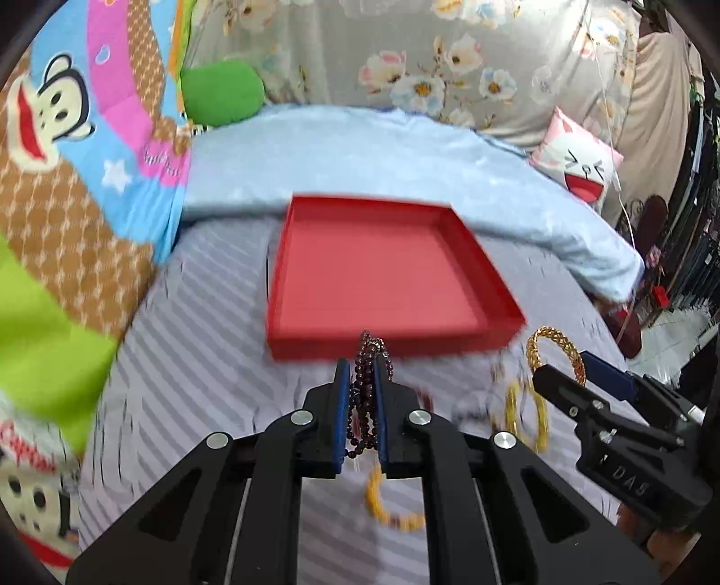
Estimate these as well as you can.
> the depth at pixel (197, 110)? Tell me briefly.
Pixel (197, 110) sits about 61.2 centimetres away.
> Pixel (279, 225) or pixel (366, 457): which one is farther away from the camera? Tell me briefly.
I think pixel (279, 225).
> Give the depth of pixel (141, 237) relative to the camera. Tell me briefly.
That's 29.1 centimetres.
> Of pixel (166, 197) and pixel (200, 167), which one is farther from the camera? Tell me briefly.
That's pixel (200, 167).
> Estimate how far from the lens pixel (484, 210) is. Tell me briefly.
I'd say 44.5 centimetres.
